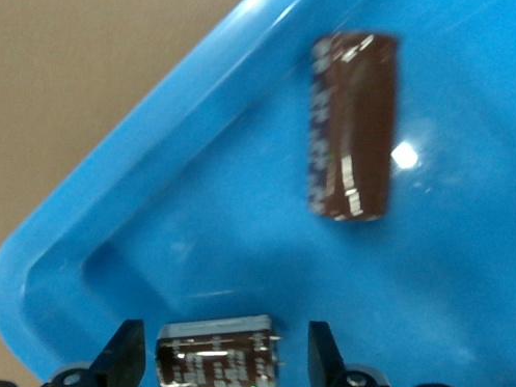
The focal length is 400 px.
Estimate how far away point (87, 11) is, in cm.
15.6
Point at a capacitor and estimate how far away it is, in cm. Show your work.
Position in the image: (220, 356)
Edge pixels: (155, 363), (275, 351)
Apparent size = √((275 - 155)² + (363 - 351)²) = 121 px
True size ≈ 4.8 cm
Distance = focal length × true size / apparent size = 400 × 4.8 / 121 = 15.9 cm
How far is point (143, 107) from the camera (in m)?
0.127
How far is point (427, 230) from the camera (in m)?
0.162
